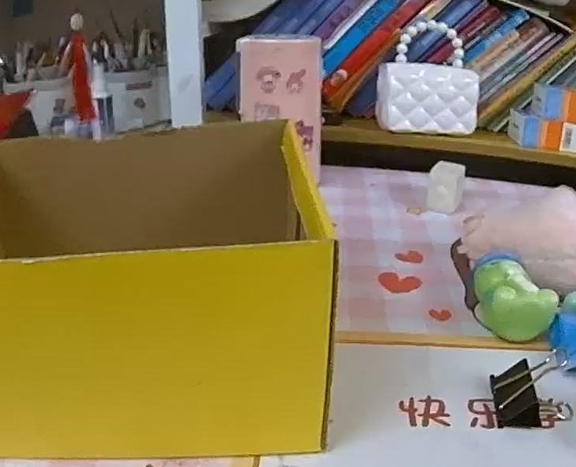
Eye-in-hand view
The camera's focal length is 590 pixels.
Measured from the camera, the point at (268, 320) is 24.1 centimetres away.
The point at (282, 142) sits 44.0 centimetres from the camera.
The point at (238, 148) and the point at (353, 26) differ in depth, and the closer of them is the point at (238, 148).
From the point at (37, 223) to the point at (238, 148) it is 16.6 centimetres.
